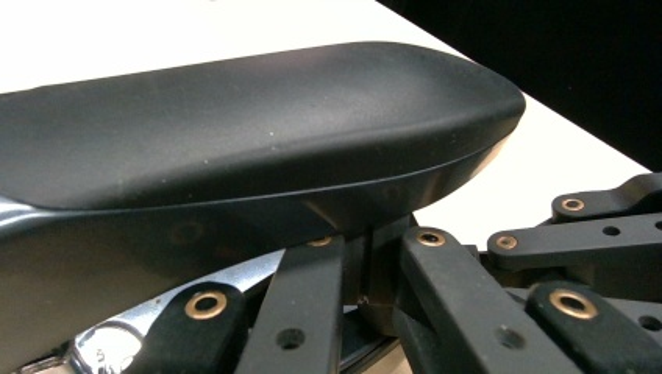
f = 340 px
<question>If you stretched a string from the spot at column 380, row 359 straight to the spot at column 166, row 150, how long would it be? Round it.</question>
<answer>3 in.</answer>
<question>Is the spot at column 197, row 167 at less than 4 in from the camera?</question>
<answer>Yes.</answer>
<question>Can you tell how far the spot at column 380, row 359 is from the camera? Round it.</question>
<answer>4 in.</answer>
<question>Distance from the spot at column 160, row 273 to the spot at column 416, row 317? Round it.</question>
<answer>2 in.</answer>
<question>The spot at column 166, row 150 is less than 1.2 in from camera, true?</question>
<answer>No.</answer>
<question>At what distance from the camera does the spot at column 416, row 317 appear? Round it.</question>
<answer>3 in.</answer>
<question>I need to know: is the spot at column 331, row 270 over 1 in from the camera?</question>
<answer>Yes.</answer>
